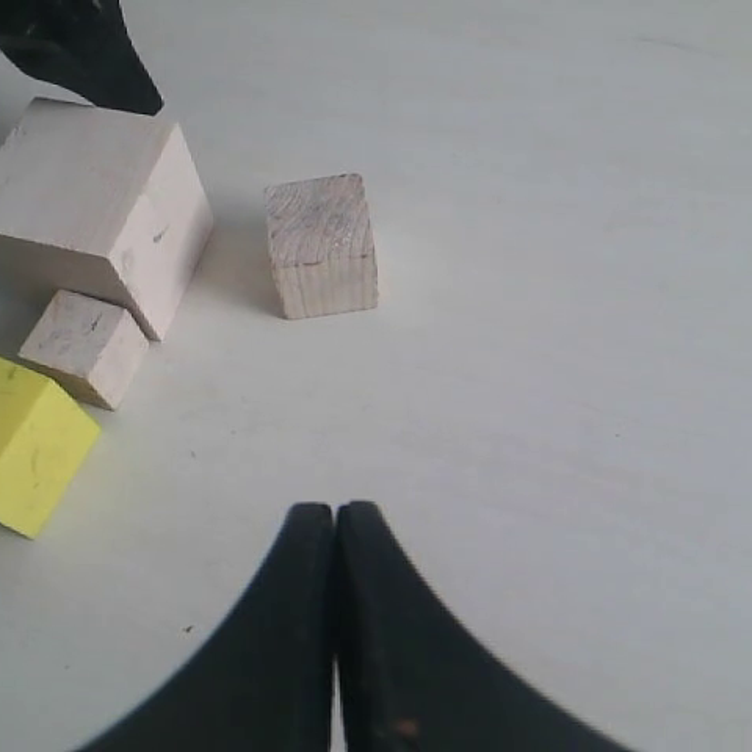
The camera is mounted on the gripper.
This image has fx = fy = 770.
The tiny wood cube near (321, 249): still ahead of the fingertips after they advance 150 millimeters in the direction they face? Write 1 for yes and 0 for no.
1
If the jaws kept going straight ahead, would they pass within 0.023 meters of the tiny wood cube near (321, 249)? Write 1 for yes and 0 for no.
1
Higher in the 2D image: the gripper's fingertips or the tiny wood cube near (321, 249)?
the tiny wood cube near (321, 249)
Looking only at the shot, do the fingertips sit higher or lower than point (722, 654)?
higher
